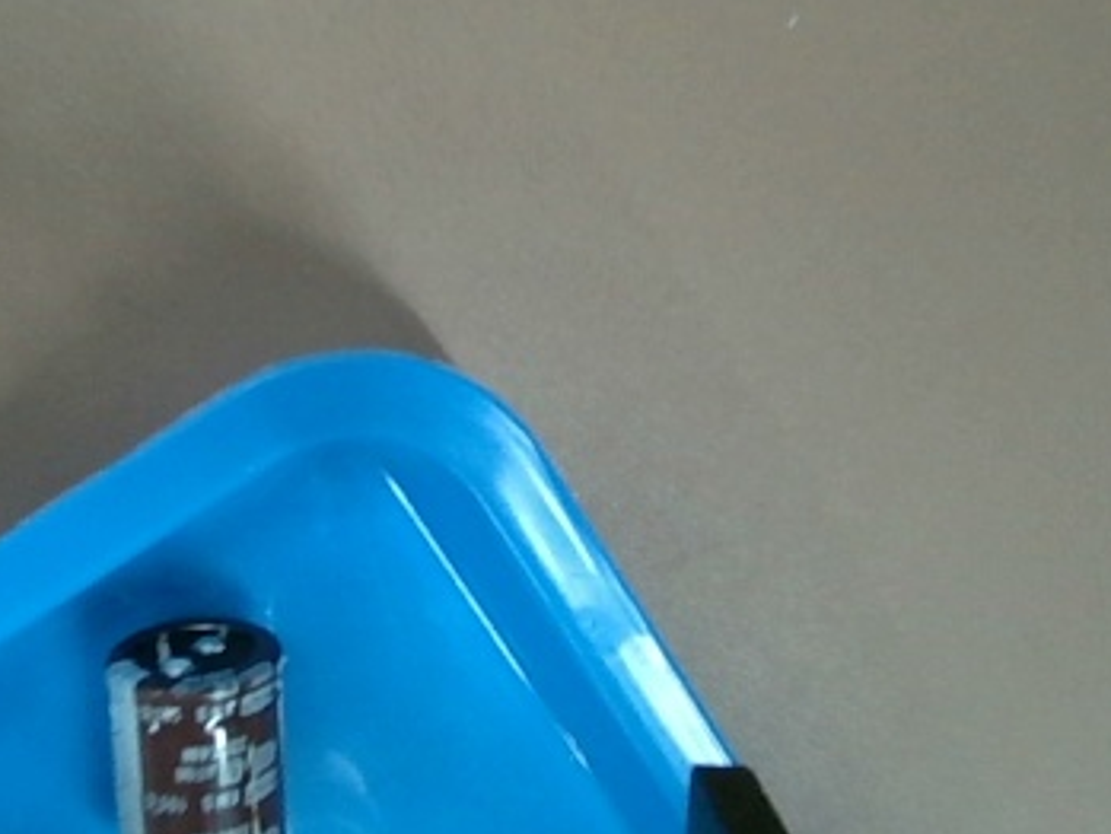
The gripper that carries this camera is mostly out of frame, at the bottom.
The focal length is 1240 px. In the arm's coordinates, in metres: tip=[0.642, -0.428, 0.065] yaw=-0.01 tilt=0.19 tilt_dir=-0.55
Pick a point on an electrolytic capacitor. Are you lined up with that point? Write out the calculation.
Electrolytic capacitor: pixel (189, 682)
Spot straight below the gripper: (291, 662)
Error right in the image: about -0.018 m
Error up in the image: about 0.003 m
Image right, in the arm's axes = (cos(yaw), sin(yaw)) = (cos(-0.01), sin(-0.01)) = (1.000, -0.010)
Image up, in the arm's axes = (-sin(yaw), cos(yaw)) = (0.010, 1.000)
Move = error right * image right + error up * image up = -0.018 * (1.000, -0.010) + 0.003 * (0.010, 1.000) = (-0.018, 0.003) m
New position = tip + move = (0.642, -0.428) + (-0.018, 0.003) = (0.624, -0.425) m
Distance to move = sqrt((-0.018)^2 + 0.003^2) = 0.018 m
Lined up (within 0.02 m)? 0.018 < 0.02, so yes
